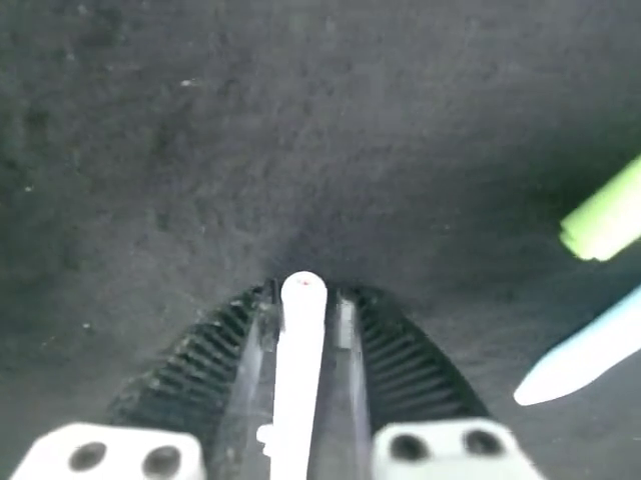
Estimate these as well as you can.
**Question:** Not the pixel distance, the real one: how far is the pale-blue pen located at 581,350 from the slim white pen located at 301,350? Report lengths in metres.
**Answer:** Somewhere around 0.075 m.

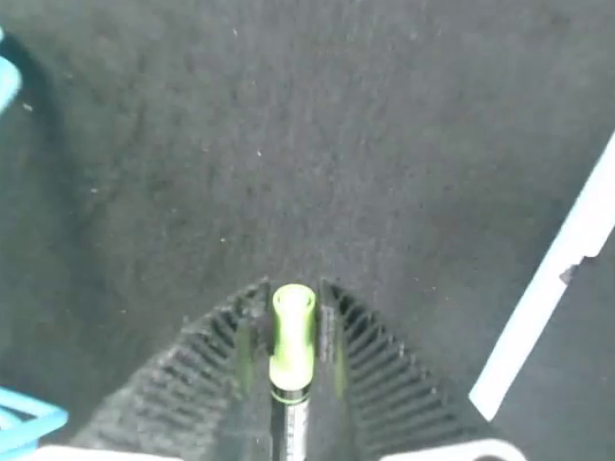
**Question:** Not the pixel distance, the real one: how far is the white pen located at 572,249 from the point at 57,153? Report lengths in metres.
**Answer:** Somewhere around 0.193 m.

